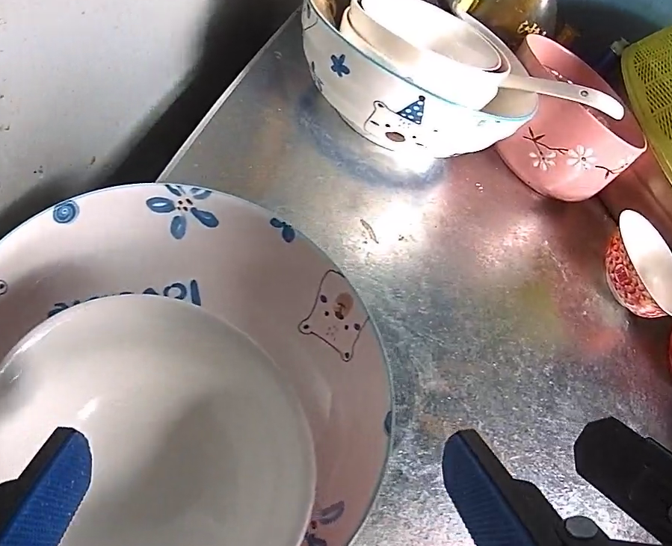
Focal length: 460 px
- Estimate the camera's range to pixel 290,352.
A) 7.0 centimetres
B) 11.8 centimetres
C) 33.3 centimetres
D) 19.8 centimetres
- D) 19.8 centimetres
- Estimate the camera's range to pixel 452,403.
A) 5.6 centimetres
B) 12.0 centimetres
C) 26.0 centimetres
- C) 26.0 centimetres
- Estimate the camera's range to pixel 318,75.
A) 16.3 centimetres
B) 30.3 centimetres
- B) 30.3 centimetres
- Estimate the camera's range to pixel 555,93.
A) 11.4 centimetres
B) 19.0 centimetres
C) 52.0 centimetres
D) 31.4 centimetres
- D) 31.4 centimetres
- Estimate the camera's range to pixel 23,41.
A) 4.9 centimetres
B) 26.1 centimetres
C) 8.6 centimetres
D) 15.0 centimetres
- D) 15.0 centimetres
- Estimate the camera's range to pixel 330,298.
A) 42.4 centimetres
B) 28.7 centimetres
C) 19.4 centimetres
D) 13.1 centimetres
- C) 19.4 centimetres
